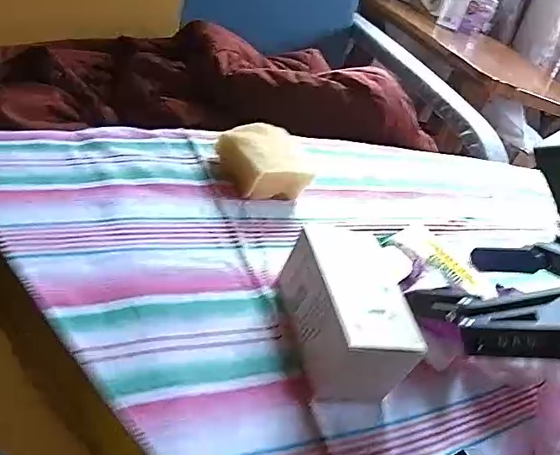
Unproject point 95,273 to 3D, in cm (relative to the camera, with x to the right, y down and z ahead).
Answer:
(-11.6, 2.8, 31.0)

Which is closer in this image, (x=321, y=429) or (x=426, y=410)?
(x=321, y=429)

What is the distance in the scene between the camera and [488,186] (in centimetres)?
61.8

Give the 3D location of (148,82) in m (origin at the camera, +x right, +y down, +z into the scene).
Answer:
(-0.190, -0.220, 0.732)

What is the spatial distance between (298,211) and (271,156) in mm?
51

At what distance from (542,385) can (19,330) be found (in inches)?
14.63

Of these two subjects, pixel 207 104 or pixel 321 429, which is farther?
pixel 207 104

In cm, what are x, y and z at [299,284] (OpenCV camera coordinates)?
(1.3, 3.6, 32.9)

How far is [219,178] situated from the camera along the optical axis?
1.417 feet

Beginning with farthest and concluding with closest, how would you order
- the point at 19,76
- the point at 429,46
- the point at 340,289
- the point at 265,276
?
the point at 429,46 → the point at 19,76 → the point at 265,276 → the point at 340,289

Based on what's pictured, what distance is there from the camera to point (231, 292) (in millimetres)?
335

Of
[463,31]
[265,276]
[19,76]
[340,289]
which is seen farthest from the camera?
[463,31]

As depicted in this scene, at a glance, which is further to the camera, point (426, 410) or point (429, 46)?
point (429, 46)

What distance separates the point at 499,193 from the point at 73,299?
0.526m

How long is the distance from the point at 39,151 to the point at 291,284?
23.4 cm

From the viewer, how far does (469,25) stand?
1382 millimetres

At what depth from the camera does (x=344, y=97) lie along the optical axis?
0.620 metres

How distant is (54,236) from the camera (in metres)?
0.322

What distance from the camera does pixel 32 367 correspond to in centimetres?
24.3

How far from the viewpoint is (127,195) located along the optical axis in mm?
377

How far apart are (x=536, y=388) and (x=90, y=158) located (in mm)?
406

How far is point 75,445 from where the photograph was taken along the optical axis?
22.0 cm

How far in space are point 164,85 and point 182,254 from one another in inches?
18.17
